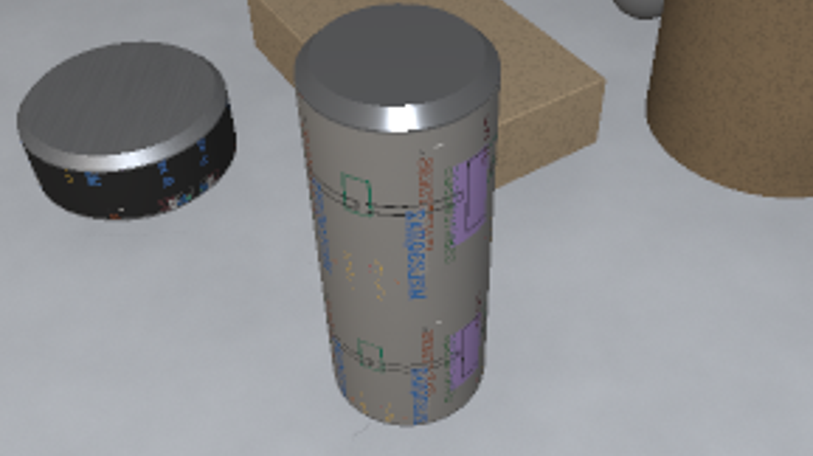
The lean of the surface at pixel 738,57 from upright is 0 degrees.
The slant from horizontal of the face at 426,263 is 90 degrees.
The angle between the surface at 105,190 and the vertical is 0 degrees.
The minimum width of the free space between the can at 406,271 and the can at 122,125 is 9.6 centimetres.
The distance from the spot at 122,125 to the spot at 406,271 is 17.3 centimetres.
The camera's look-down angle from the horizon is 45 degrees.
